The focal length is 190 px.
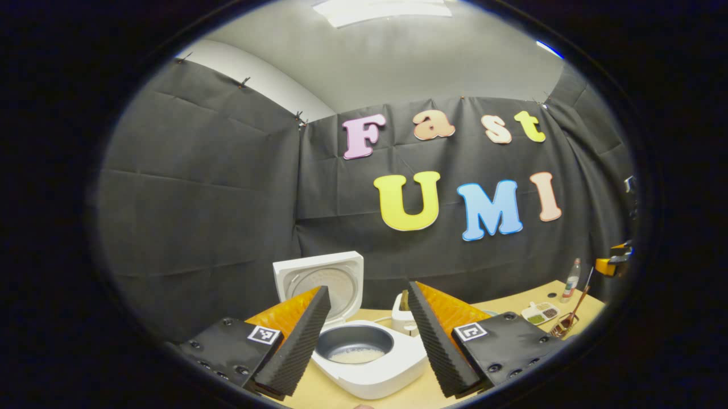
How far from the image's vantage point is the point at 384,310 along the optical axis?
83.9cm

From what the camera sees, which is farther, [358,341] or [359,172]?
[359,172]

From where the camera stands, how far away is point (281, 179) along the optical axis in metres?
1.093

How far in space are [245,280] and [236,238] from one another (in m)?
0.250

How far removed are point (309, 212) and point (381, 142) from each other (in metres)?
0.677

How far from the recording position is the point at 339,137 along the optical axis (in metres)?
1.173

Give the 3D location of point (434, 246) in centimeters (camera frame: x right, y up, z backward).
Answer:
(35.0, -22.4, -83.6)

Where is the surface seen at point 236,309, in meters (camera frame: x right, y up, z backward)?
(-0.636, -0.583, -0.589)

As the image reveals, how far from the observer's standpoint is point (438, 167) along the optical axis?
898mm

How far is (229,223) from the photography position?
698 mm

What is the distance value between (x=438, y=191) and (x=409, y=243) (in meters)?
0.343

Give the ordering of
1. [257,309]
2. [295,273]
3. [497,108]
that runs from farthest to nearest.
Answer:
[497,108], [257,309], [295,273]

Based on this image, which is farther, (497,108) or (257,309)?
(497,108)

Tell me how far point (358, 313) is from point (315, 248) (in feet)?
1.658

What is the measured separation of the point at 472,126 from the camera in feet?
2.803

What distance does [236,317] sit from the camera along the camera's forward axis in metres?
0.571

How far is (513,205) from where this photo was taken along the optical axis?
0.690 meters
